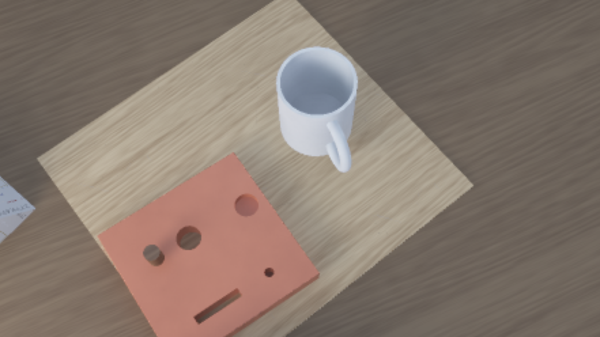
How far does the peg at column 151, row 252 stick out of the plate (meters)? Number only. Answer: 0.019
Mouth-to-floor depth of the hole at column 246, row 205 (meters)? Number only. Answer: 0.008
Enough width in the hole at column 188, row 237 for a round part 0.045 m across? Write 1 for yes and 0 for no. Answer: 0
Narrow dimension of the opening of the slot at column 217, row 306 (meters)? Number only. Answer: 0.008
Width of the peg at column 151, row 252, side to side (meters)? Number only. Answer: 0.014
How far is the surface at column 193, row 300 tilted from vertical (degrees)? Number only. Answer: 90
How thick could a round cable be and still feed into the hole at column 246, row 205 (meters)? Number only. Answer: 0.022
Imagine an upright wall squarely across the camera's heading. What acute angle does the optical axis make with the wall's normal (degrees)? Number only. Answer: 67
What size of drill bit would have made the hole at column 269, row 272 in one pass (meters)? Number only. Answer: 0.009
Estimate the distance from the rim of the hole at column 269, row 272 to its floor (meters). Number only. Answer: 0.015
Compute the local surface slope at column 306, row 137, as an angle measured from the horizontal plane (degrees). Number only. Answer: 90
